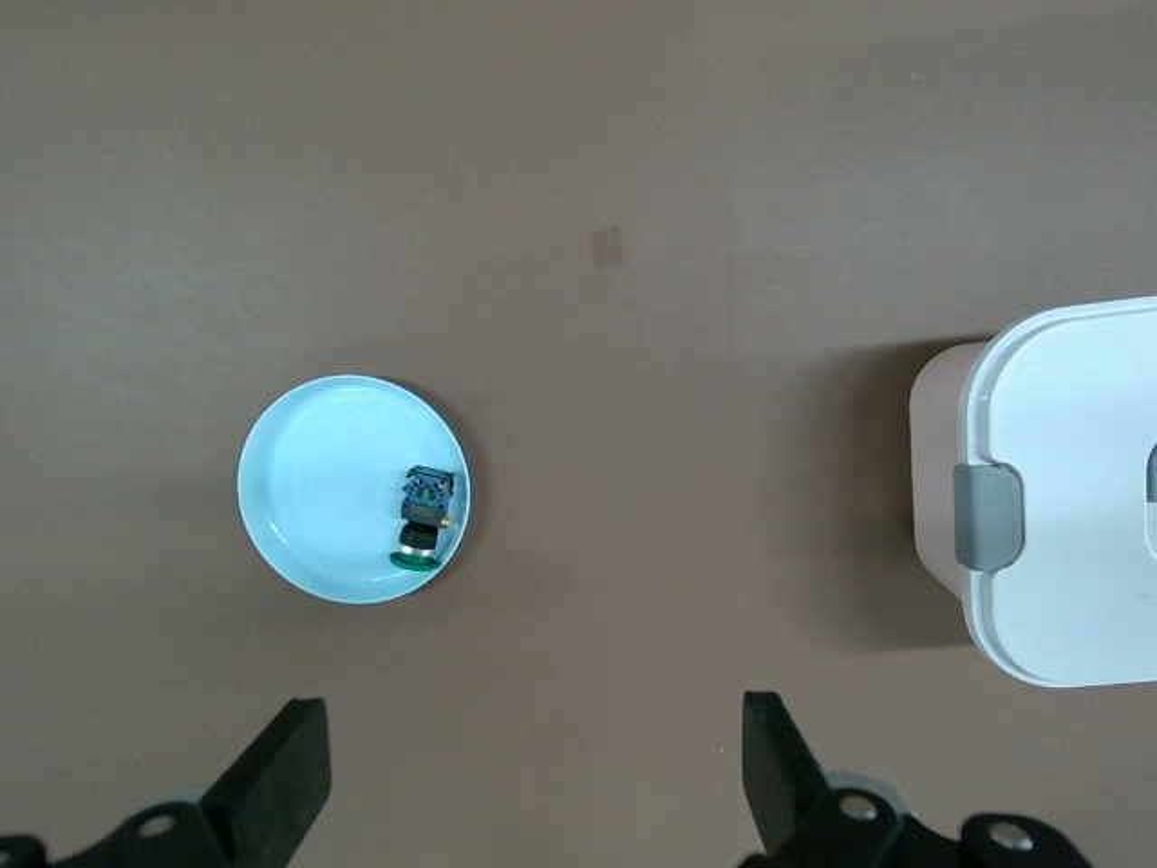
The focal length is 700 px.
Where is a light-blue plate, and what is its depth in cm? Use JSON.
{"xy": [328, 456], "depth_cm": 56.5}
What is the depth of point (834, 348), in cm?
55.4
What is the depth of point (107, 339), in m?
0.554
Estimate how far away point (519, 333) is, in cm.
55.3
